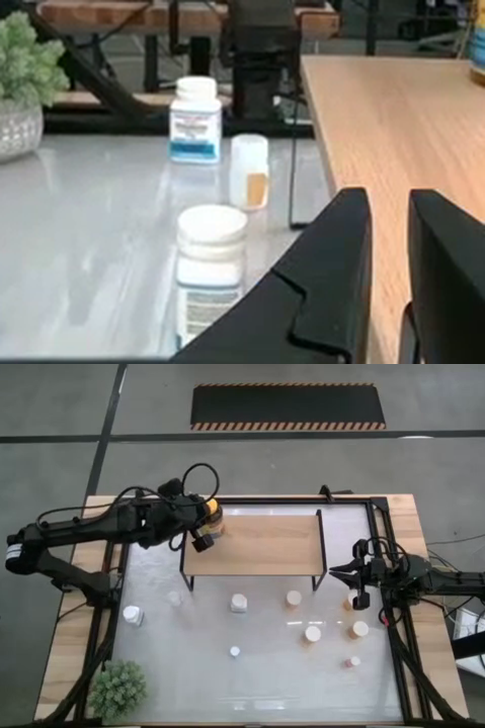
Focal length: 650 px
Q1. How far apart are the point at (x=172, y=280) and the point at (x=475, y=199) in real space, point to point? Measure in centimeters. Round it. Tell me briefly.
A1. About 28 cm apart.

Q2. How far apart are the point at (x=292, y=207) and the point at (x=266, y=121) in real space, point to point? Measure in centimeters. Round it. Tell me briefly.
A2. About 21 cm apart.

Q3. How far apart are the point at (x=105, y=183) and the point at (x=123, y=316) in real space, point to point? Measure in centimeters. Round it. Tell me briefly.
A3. About 23 cm apart.

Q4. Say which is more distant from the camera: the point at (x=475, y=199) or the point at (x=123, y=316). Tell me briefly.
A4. The point at (x=123, y=316).

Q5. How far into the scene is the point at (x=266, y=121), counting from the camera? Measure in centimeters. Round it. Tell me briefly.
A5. Approximately 77 cm.

